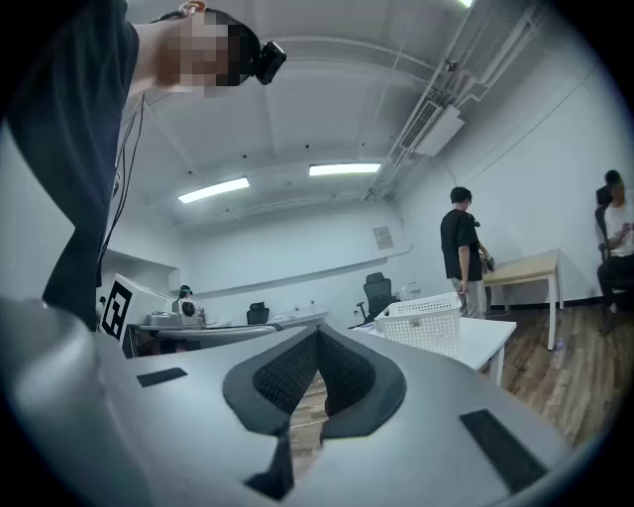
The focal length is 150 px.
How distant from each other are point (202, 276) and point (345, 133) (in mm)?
4172

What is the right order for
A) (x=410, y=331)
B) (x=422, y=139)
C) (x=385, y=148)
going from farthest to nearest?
(x=385, y=148) → (x=422, y=139) → (x=410, y=331)

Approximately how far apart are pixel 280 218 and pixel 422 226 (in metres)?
3.27

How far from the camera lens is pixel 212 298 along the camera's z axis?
299.5 cm

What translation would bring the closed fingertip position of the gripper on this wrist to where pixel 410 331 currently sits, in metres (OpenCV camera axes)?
(0.390, 0.269, 0.415)

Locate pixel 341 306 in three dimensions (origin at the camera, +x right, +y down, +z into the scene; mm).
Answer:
(522, 1183, 3199)

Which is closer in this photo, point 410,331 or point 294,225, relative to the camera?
point 410,331

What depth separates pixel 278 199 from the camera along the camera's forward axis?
3.07 metres

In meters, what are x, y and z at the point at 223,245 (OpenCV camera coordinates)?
(-2.212, -0.188, 3.195)

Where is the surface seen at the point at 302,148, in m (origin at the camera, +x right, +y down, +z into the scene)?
(-0.256, -1.798, 2.261)

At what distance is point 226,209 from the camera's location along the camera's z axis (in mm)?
2719

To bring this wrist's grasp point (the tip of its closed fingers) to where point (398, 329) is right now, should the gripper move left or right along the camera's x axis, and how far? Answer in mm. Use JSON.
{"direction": "right", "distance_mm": 352}

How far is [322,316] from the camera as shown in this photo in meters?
2.22

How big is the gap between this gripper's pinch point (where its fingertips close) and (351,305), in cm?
338.9

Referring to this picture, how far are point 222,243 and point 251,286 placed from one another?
1.25m

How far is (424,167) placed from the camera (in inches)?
98.31

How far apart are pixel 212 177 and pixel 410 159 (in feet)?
13.13

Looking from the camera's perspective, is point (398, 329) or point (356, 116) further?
point (356, 116)

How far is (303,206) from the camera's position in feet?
11.64

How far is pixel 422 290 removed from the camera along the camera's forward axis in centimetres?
323.5

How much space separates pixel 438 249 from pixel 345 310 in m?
2.40

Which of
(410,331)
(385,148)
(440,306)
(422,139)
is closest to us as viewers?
(410,331)

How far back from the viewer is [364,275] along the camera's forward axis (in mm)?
3374

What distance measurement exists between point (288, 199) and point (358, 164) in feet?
5.22

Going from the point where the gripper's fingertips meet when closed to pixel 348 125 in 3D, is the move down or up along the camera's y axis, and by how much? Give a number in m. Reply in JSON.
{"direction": "up", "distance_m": 2.111}

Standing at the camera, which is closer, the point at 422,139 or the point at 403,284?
the point at 422,139

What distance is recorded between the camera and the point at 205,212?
3.01m
